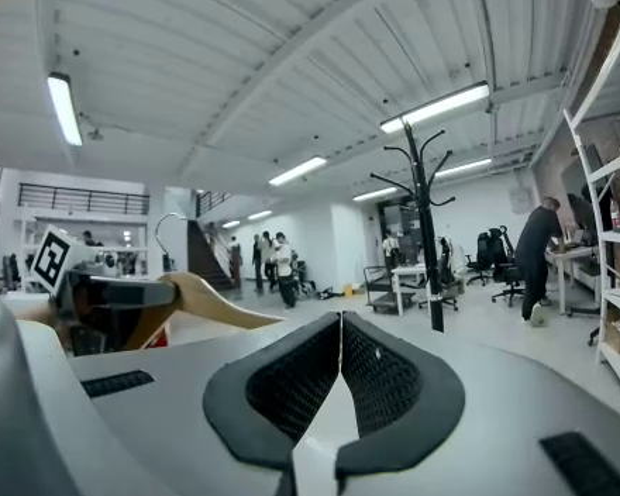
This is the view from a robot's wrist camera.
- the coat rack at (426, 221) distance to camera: 2.5 feet
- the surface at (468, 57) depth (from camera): 3.9 feet
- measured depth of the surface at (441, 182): 15.2 feet
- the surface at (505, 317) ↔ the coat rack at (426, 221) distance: 8.9 feet
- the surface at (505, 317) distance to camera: 7.0 feet
